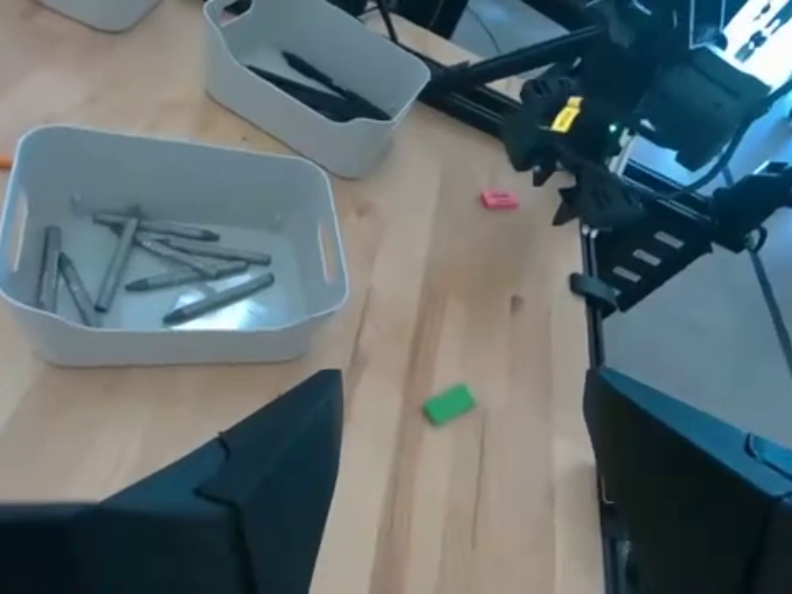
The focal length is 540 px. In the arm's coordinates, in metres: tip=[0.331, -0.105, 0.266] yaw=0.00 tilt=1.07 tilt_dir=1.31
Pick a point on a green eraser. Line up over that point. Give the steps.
Green eraser: at (449, 405)
Spot straight below the gripper: below the image
Offset right in the image ≈ 0.136 m
Offset up in the image ≈ 0.146 m
Image right, in the arm's axes = (cos(yaw), sin(yaw)) = (cos(0.00), sin(0.00)) = (1.000, 0.000)
Image up, in the arm's axes = (-sin(yaw), cos(yaw)) = (0.000, 1.000)
Move = offset right * image right + offset up * image up = 0.136 * (1.000, 0.000) + 0.146 * (0.000, 1.000) = (0.136, 0.146) m
Target = tip + move = (0.331, -0.105) + (0.136, 0.146) = (0.467, 0.041) m
Distance to move = sqrt(0.136^2 + 0.146^2) = 0.200 m
Lined up already (within 0.02 m)? 0.200 >= 0.02, so no
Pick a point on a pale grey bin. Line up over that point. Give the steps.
Pale grey bin: at (246, 195)
Spot straight below the gripper: below the image
Offset right in the image ≈ -0.055 m
Offset up in the image ≈ 0.272 m
Image right, in the arm's axes = (cos(yaw), sin(yaw)) = (cos(0.00), sin(0.00)) = (1.000, 0.000)
Image up, in the arm's axes = (-sin(yaw), cos(yaw)) = (0.000, 1.000)
Move = offset right * image right + offset up * image up = -0.055 * (1.000, 0.000) + 0.272 * (0.000, 1.000) = (-0.055, 0.272) m
Target = tip + move = (0.331, -0.105) + (-0.055, 0.272) = (0.276, 0.167) m
Distance to move = sqrt((-0.055)^2 + 0.272^2) = 0.278 m
Lined up already (within 0.02 m)? 0.278 >= 0.02, so no
